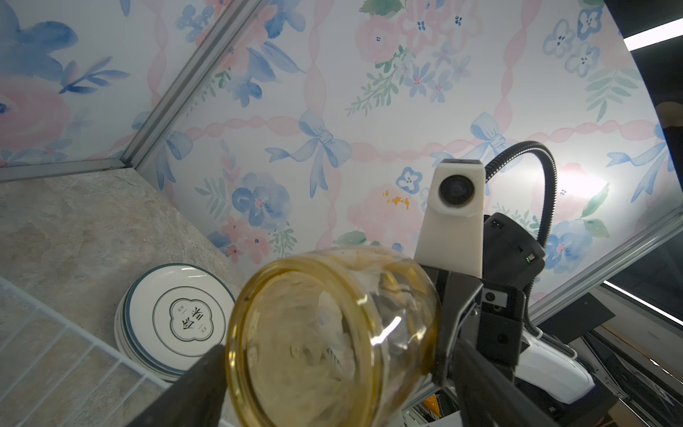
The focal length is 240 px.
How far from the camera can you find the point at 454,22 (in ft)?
1.626

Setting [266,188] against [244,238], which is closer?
[266,188]

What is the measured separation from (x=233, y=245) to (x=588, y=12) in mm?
920

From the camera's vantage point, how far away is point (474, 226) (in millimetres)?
165

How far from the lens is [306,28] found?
511 millimetres

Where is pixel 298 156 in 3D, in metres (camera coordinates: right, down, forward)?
(-0.090, -0.143, 0.584)

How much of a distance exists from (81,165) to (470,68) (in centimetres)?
81.6

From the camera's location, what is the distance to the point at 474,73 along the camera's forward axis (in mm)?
518

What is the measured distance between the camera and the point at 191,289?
427 millimetres

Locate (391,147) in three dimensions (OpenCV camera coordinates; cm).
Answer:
(13.3, -16.0, 56.9)

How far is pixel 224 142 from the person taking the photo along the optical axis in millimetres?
580

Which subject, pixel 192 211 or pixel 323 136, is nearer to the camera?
pixel 323 136

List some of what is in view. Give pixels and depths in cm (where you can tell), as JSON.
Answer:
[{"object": "top plate", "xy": [177, 317], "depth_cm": 37.6}, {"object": "tumbler", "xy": [333, 333]}]

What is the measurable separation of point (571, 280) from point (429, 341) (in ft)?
2.726

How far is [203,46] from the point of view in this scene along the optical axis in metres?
0.501

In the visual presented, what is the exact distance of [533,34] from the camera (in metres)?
0.491

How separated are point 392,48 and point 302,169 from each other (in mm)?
317

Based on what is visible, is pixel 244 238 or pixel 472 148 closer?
pixel 472 148
